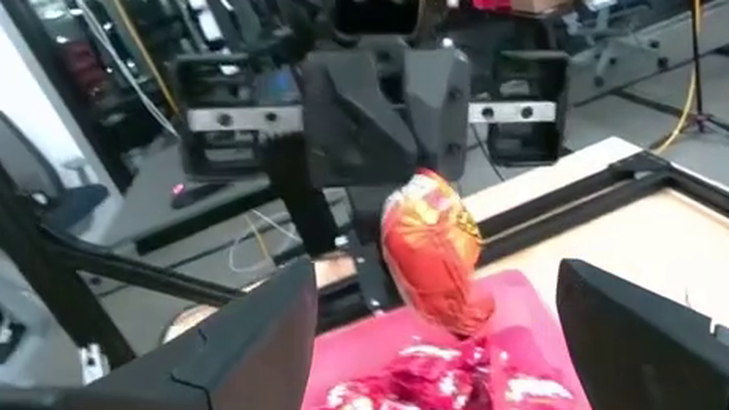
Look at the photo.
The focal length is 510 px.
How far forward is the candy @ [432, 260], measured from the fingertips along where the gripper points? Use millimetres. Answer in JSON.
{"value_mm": 51}
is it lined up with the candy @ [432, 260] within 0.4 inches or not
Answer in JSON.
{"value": false}
